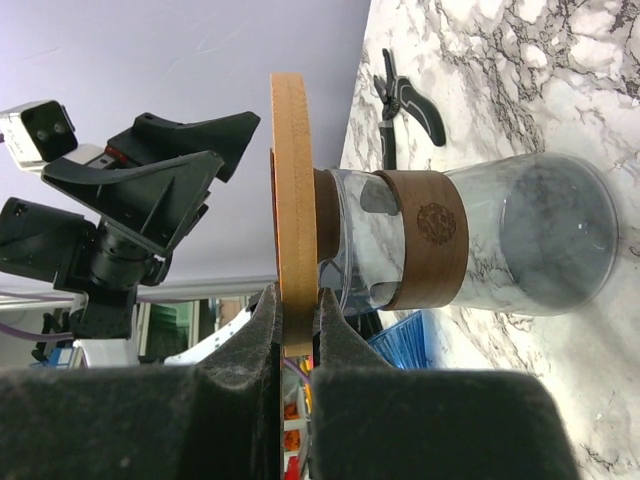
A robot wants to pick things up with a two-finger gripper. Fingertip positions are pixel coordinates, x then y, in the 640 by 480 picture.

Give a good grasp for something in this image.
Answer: [[413, 121], [424, 88]]

